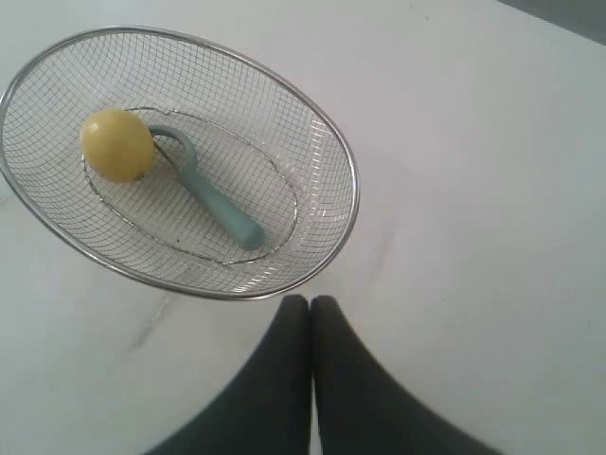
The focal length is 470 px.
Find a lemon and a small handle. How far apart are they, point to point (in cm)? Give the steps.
Lemon: pixel (116, 142), depth ≈ 38.7 cm
Small handle: pixel (240, 227), depth ≈ 40.7 cm
Difference across the image ≈ 12.2 cm
Depth difference = 40.7 - 38.7 = 2.0 cm
Distance = √(difference across the image² + depth difference²) = √(12.2² + 2.0²) = 12.4 cm
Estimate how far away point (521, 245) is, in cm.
45.2
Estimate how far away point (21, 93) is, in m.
0.401
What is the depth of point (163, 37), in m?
0.444
